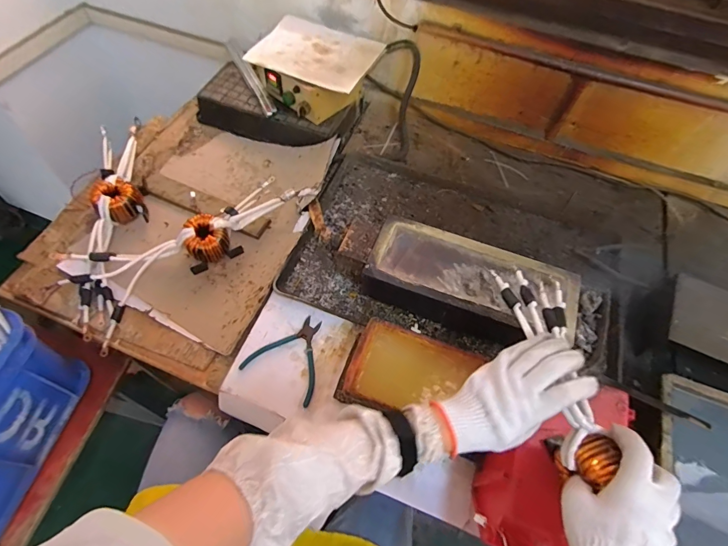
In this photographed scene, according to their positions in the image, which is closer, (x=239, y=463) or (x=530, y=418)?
(x=239, y=463)

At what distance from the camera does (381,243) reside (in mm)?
670

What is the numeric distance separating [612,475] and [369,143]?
80.7 cm

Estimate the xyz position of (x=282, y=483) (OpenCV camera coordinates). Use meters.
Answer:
(-0.068, 0.175, 0.307)

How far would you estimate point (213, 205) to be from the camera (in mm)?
824

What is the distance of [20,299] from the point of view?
675 millimetres

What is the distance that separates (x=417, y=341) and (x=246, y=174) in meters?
0.562

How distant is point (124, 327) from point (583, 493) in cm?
71.3

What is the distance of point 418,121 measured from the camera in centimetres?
103.7

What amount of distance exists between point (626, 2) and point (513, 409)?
0.780 meters

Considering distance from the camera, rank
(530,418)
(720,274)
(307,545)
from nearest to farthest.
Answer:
(530,418), (307,545), (720,274)

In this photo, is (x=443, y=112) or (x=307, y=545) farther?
(x=443, y=112)

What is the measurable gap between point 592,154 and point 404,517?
0.915 meters

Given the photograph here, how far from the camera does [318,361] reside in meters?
0.635

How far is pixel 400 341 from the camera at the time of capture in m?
0.596

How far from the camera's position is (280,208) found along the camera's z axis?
83.0 centimetres

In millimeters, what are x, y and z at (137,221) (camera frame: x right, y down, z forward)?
(-471, -105, 792)

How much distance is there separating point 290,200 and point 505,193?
1.551ft

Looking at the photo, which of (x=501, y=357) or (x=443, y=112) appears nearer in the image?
(x=501, y=357)

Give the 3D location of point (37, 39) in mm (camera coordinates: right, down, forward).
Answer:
(-859, -610, 1019)

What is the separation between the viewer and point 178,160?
35.34 inches

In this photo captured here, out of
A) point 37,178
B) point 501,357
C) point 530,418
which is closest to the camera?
point 530,418

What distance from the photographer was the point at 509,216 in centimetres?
83.1
